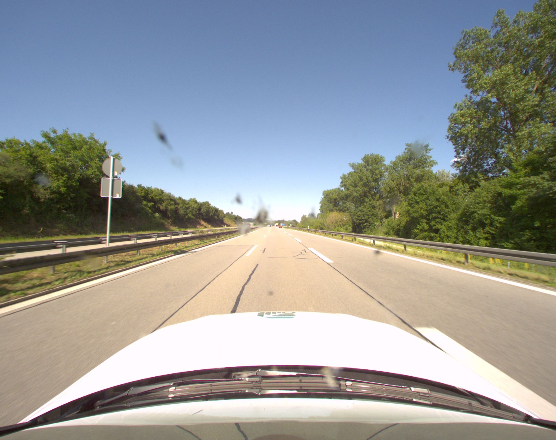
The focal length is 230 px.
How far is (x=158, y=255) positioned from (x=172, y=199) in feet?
190

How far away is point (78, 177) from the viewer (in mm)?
28743

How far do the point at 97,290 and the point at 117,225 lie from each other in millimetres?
37844

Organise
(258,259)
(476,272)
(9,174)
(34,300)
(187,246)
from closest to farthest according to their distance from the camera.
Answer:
1. (34,300)
2. (476,272)
3. (258,259)
4. (187,246)
5. (9,174)

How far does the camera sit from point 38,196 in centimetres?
2343

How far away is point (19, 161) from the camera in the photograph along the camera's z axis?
24.9m

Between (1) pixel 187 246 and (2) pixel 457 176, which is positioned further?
(2) pixel 457 176

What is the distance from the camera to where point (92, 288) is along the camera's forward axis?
5.78 metres

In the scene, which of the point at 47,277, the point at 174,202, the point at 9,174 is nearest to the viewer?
the point at 47,277

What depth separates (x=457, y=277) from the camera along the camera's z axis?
21.9 feet

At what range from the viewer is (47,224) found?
25754mm

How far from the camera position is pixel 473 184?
1453 inches

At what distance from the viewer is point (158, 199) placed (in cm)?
5416

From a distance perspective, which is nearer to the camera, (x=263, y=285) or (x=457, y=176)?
(x=263, y=285)

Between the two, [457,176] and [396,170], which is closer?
[457,176]

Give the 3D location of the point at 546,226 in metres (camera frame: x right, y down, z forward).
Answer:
(23.85, 0.60, 21.28)

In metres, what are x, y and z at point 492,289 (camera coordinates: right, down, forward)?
(4.94, 1.57, 5.47)

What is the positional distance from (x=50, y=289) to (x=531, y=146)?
41.0 metres

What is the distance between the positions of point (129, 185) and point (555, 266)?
50.0 meters

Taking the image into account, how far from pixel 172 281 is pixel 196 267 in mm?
2059

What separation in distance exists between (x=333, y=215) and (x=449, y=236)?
127ft

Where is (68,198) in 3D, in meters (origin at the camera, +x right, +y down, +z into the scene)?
(-26.92, -2.68, 29.42)

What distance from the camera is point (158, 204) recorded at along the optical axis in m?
53.2
